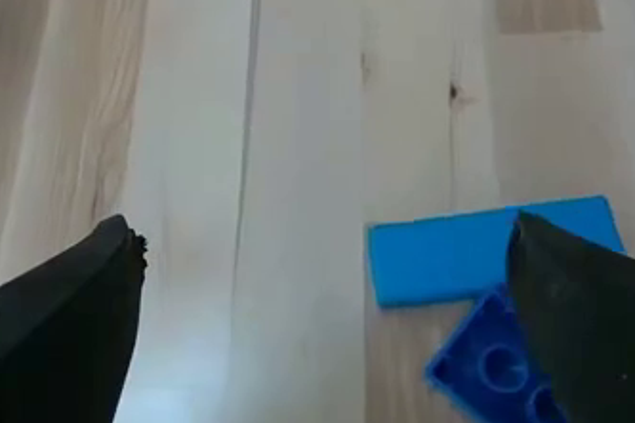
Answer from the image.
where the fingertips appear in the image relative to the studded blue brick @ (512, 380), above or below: Above.
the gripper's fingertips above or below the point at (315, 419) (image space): Above.
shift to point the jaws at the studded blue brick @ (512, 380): Right: 0.06 m, down: 0.06 m.
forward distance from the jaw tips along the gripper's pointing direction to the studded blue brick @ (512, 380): 0.04 m.
